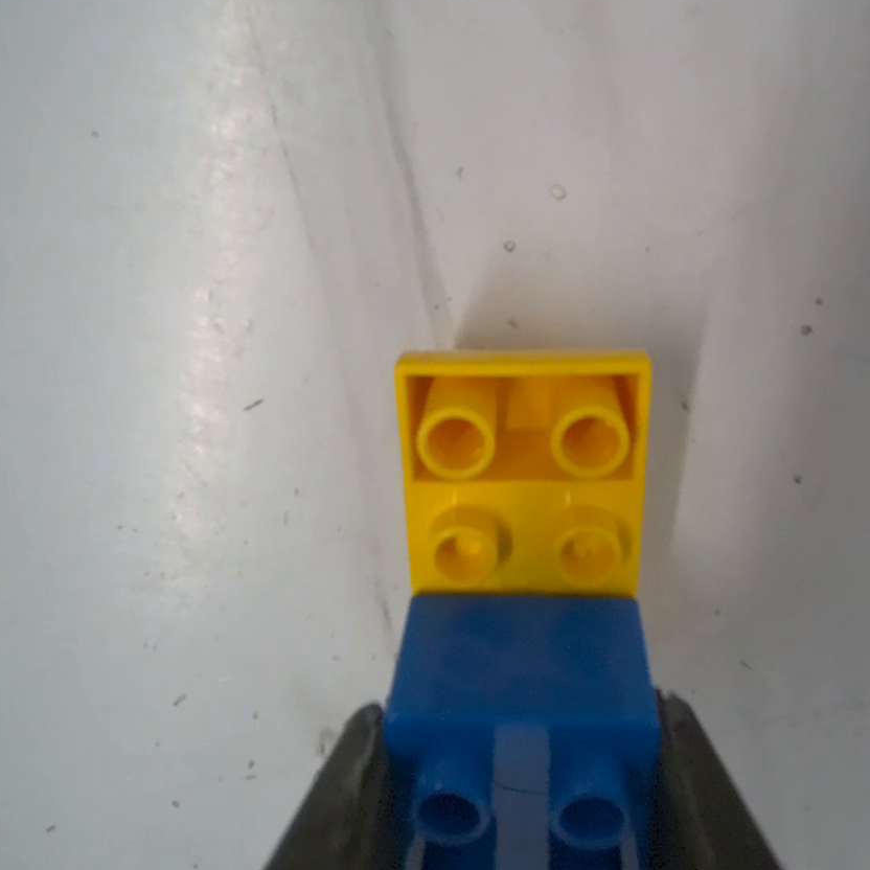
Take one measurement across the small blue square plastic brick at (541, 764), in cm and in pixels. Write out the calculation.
Real size ≈ 2.9 cm
Endpoints: (393, 760), (655, 768)
Size in pixels = √((655 - 393)² + (768 - 760)²) = 262 px
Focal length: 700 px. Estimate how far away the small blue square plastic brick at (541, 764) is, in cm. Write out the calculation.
Depth = focal length · real size / size in pixels = 700 · 2.9 / 262 = 7.7 cm
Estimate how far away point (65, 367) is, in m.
0.112
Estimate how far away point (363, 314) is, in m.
0.109
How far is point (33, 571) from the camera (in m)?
0.120
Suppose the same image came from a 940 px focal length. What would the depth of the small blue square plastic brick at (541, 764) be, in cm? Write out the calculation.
Depth = focal length · real size / size in pixels = 940 · 2.9 / 262 = 10.4 cm
